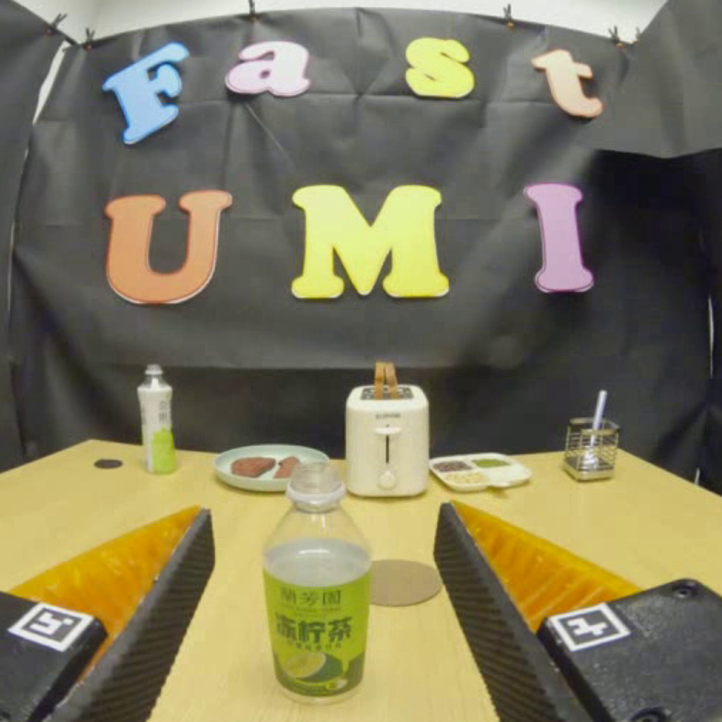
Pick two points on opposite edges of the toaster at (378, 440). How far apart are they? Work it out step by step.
Physical span ≈ 11.9 cm
Endpoints: (346, 440), (429, 440)
Span in pixels = 429 − 346 = 83 px
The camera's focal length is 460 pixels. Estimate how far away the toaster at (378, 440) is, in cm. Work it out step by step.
Distance from the camera = focal length × physical span / span in pixels = 460 × 11.9 / 83 = 66.0 cm
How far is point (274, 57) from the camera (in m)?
1.006
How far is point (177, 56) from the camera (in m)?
1.011
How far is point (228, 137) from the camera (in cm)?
100.3
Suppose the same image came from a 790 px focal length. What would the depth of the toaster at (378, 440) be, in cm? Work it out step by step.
Distance from the camera = focal length × physical span / span in pixels = 790 × 11.9 / 83 = 113.3 cm
